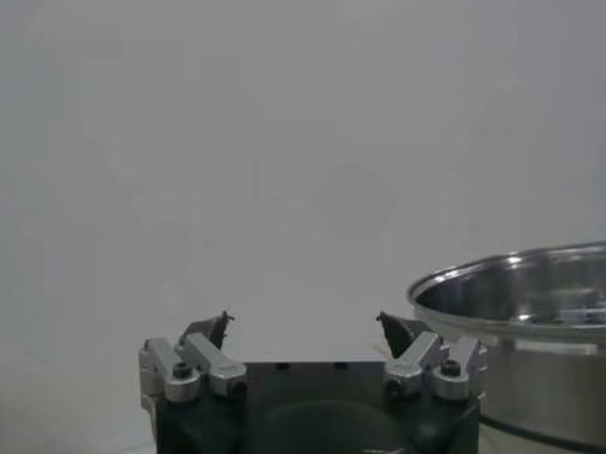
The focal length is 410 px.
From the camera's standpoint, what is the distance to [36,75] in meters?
0.570

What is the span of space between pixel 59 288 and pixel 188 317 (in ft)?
0.656

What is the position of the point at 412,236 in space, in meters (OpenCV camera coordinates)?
(0.179, 0.015, 0.673)

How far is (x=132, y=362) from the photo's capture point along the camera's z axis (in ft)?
2.050

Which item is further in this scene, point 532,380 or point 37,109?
point 37,109

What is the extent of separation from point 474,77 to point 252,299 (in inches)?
19.85

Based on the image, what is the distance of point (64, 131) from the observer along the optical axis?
0.583m

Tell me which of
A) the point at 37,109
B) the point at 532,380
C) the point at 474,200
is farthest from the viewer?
the point at 474,200

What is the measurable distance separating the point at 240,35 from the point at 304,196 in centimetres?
26.2

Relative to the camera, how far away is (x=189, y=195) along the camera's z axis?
619 mm

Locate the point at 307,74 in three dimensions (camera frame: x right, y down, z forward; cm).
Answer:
(0.7, -23.4, 62.7)

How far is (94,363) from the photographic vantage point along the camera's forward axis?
61.6cm

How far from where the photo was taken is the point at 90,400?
2.029ft

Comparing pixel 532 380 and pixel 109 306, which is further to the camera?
pixel 109 306

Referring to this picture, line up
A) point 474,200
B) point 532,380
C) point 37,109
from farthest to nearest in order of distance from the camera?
point 474,200, point 37,109, point 532,380

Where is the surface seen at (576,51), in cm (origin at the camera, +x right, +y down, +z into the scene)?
(45.1, -29.0, 68.7)

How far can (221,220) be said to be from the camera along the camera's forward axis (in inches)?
24.77

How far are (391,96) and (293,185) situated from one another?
0.689 ft

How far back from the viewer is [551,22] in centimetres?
67.5

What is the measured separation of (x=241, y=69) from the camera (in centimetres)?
61.2

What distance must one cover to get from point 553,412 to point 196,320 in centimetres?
51.2

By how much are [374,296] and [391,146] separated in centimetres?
24.5
